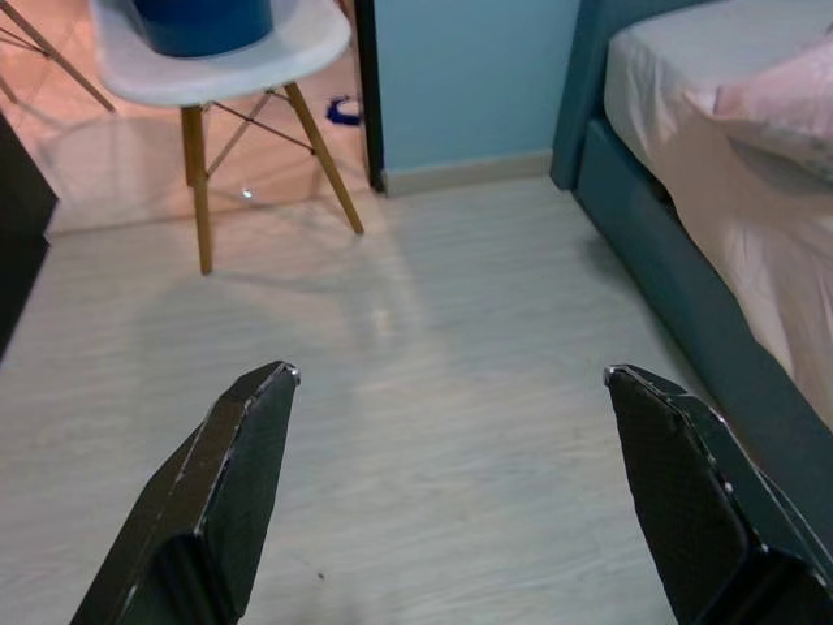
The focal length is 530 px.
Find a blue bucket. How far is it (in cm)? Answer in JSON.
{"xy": [203, 20], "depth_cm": 84.2}
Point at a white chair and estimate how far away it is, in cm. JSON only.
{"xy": [234, 78], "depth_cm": 82.1}
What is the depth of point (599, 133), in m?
1.049
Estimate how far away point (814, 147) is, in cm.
56.3
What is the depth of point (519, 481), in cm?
83.7
